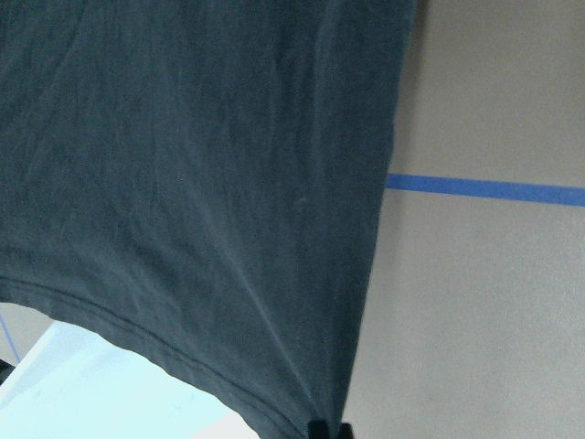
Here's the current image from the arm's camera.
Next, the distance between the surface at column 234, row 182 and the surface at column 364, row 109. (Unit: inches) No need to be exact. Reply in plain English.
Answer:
Straight line: 3 inches.
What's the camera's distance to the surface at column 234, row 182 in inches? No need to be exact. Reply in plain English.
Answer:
It's roughly 10 inches from the lens.
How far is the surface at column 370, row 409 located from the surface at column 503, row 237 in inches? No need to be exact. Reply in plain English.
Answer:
Close to 7 inches.
